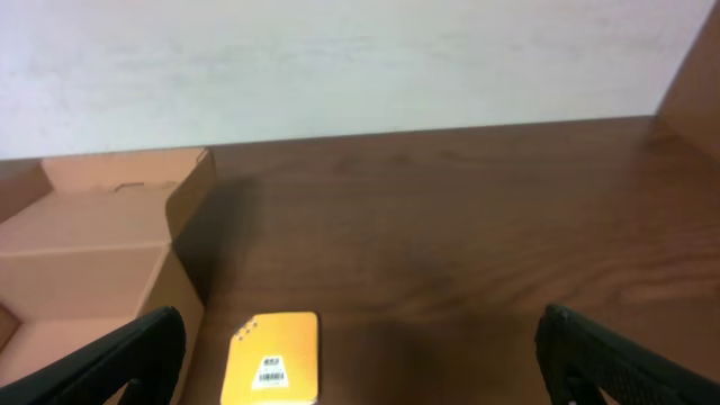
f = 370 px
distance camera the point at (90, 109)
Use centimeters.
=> About 54.0 cm
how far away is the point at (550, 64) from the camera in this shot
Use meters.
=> About 0.552 m
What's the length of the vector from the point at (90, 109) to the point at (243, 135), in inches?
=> About 8.8 in
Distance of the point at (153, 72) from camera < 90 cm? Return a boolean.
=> True
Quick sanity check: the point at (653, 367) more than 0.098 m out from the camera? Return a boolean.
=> False
